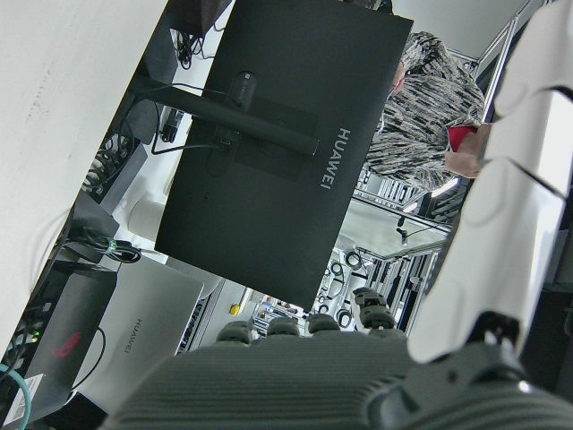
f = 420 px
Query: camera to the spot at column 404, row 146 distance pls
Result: 1423 mm, roughly.
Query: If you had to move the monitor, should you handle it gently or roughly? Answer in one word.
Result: Gently
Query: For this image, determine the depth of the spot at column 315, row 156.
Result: 714 mm or so.
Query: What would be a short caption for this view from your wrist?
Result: Robot hand near a workstation
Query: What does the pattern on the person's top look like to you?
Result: Black and white streaks
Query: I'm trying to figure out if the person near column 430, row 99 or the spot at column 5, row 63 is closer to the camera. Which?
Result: The spot at column 5, row 63 is closest.
